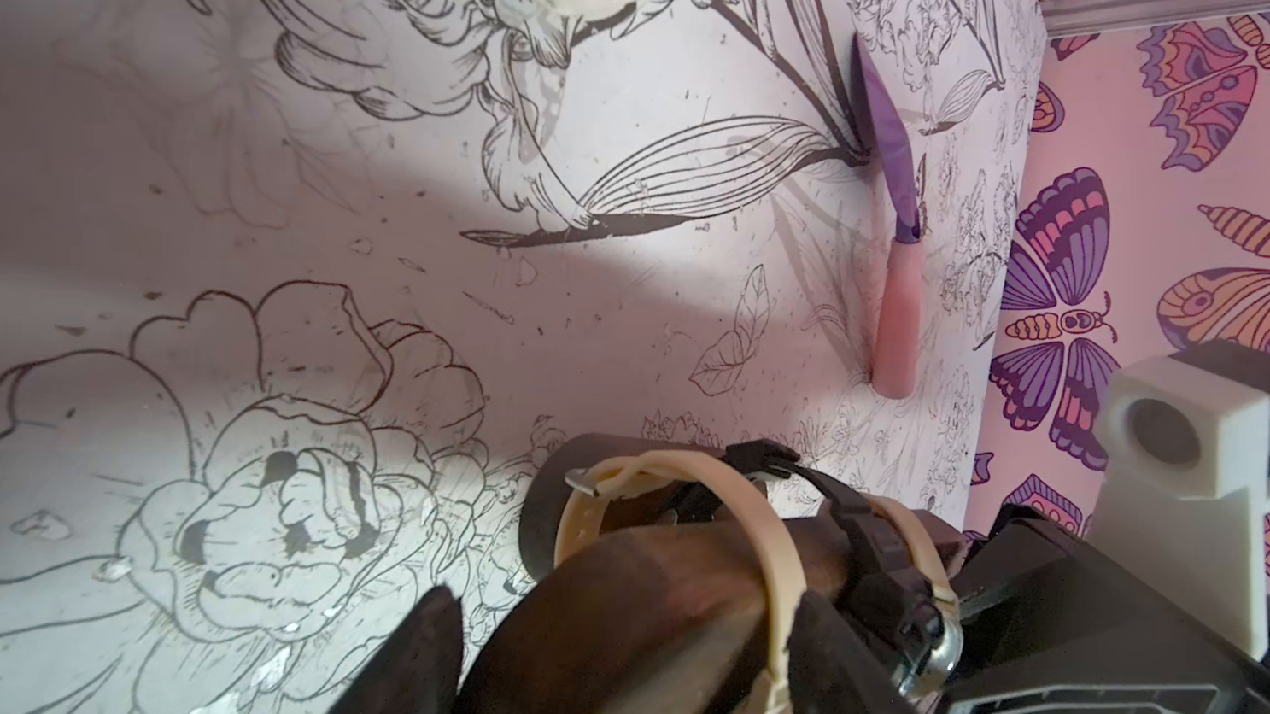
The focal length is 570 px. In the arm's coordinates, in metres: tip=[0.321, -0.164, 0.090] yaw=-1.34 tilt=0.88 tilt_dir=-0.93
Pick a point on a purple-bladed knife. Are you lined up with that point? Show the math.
Purple-bladed knife: at (905, 262)
Going straight down, the gripper lands at: (631, 622)
Offset right in the image ≈ 0.299 m
Offset up in the image ≈ 0.030 m
Image right, in the arm's axes = (cos(yaw), sin(yaw)) = (cos(-1.34), sin(-1.34)) = (0.229, -0.973)
Image up, in the arm's axes = (-sin(yaw), cos(yaw)) = (0.973, 0.229)
Move = offset right × image right + offset up × image up = 0.299 × (0.229, -0.973) + 0.030 × (0.973, 0.229) = (0.098, -0.284) m
Target = tip + move = (0.321, -0.164) + (0.098, -0.284) = (0.419, -0.448) m
Length of the move = √(0.098² + (-0.284)²) = 0.300 m
Lined up (within 0.02 m)? 0.300 ≥ 0.02, so no
